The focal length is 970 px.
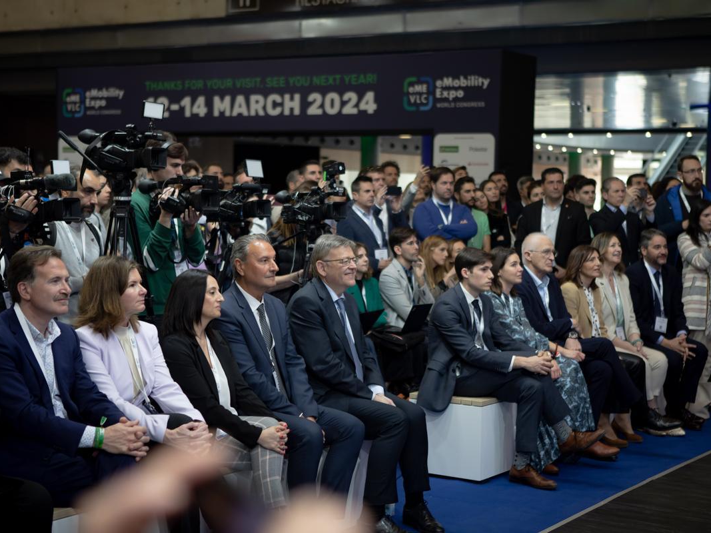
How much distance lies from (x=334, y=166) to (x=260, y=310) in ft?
5.26

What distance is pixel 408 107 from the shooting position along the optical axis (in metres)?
10.6

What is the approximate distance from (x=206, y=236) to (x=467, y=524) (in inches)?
94.3

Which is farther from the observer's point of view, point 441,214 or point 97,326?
point 441,214

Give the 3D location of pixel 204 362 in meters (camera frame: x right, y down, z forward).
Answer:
(-0.65, 0.41, 4.11)

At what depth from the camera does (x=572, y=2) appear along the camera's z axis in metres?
10.5

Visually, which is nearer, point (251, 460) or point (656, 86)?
point (251, 460)

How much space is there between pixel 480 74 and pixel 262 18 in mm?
3331

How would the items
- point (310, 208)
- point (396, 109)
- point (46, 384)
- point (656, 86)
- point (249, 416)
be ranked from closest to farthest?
1. point (46, 384)
2. point (249, 416)
3. point (310, 208)
4. point (396, 109)
5. point (656, 86)

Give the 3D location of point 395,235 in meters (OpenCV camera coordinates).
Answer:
(0.28, -0.22, 6.86)

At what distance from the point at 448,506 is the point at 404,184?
11.9 meters

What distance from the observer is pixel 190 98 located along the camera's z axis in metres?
11.8

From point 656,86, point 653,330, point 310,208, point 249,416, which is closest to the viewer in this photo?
point 249,416

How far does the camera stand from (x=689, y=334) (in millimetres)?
7622

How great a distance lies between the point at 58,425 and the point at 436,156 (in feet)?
24.5

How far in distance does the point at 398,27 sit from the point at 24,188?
7984mm

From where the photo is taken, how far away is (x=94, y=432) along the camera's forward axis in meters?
3.45

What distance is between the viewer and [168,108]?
39.3 ft

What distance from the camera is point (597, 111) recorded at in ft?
56.7

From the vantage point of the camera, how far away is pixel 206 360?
4.14 m

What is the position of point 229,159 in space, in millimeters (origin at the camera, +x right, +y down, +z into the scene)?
(-2057, -1747, 15742)

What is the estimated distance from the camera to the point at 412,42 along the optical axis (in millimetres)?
11470
